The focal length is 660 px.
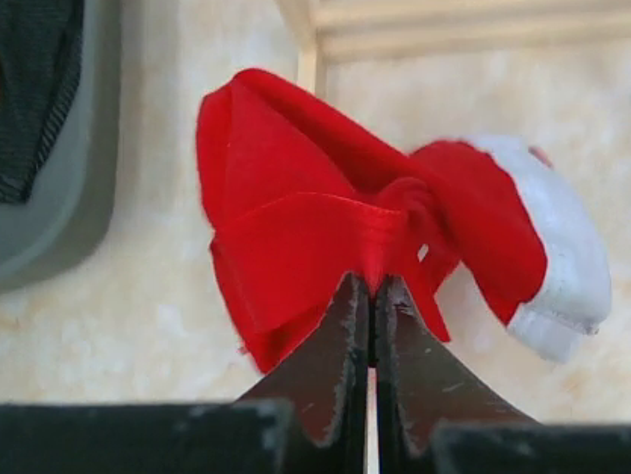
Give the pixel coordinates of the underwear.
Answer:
(329, 193)

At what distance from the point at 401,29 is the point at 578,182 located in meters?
0.15

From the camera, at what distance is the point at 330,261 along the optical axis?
16.0 centimetres

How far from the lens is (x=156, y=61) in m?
0.48

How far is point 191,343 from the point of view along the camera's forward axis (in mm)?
403

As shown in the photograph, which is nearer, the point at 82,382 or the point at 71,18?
the point at 82,382

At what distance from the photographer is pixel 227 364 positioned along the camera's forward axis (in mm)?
393

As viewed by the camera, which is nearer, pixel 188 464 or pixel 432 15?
pixel 188 464

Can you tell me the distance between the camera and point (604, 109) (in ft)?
1.24

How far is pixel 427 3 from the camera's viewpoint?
382 mm

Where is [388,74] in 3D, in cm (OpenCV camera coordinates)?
(4.8, -10.7, 42.4)

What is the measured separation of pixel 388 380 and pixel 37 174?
434mm

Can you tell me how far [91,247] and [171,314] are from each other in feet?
0.23

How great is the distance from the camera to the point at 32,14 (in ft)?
1.64

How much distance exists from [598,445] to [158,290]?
405mm

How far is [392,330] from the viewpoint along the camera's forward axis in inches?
4.26

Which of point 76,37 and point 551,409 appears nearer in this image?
point 551,409

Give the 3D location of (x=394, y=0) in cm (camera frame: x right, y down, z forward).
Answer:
(4.8, -14.4, 38.9)
